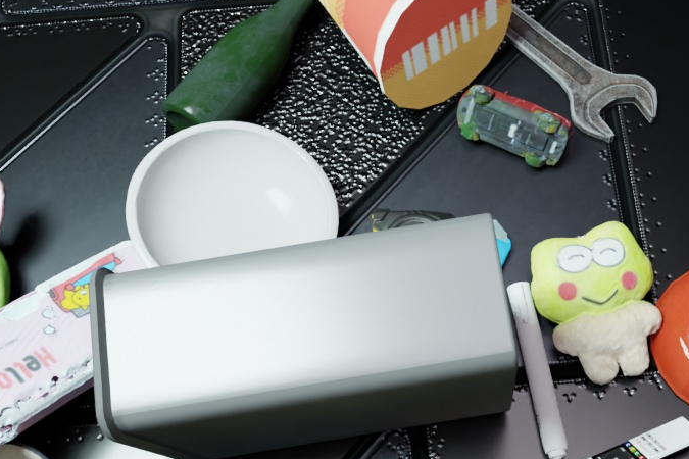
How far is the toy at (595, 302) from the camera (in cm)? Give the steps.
Endpoints: (597, 225), (640, 376)
Actual size ≈ 11.3 cm
Size in the image = sqrt((640 - 597)^2 + (376 - 225)^2) = 157 px
Focal length ≈ 940 px
Depth = focal length * actual size / size in the image = 940 * 11.3 / 157 = 67.7 cm
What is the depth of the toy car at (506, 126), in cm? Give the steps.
Endpoints: (458, 103), (565, 149)
Actual size ≈ 9.1 cm
Size in the image = sqrt((565 - 458)^2 + (149 - 103)^2) = 116 px
Depth = focal length * actual size / size in the image = 940 * 9.1 / 116 = 73.7 cm
